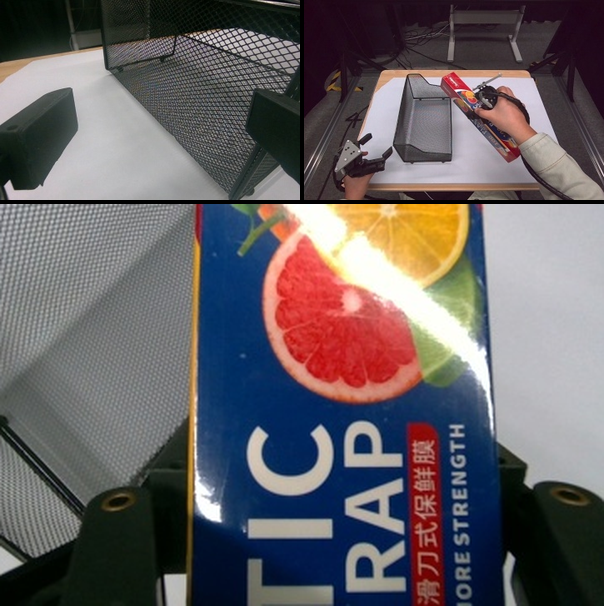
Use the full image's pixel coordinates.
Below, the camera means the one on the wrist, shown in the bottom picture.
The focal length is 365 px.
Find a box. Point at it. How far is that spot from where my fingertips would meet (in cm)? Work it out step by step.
Where the fingertips would meet: at (318, 432), depth ~ 11.2 cm
Box: at (338, 372), depth ~ 7.2 cm
Forward = object depth - fingertip depth = 7.2 - 11.2 = -4.0 cm
Right of the fingertips ~ 0.1 cm
Down from the fingertips ~ -1.5 cm
Straight-line distance = sqrt(forward**2 + right**2 + down**2) = sqrt((-4.0)**2 + 0.1**2 + (-1.5)**2) = 4.3 cm
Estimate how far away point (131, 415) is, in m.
0.270
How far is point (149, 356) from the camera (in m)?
0.283
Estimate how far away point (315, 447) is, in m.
0.070
